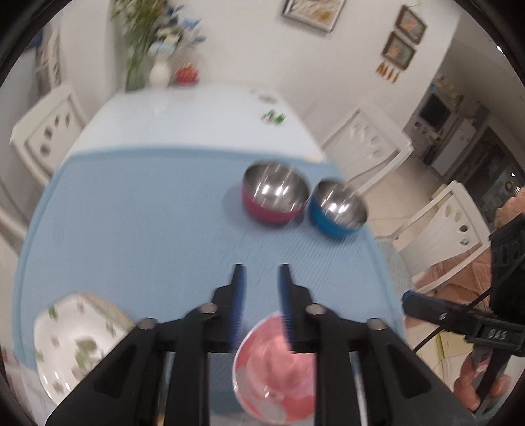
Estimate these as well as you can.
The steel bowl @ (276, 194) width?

roughly 113 mm

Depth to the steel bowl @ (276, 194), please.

Roughly 374 mm from the viewpoint.

